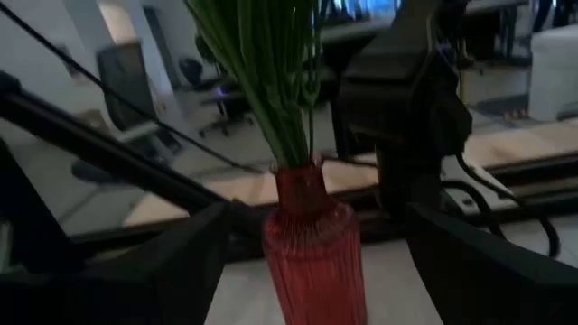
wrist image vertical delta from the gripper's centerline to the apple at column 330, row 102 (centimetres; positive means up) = not in frame
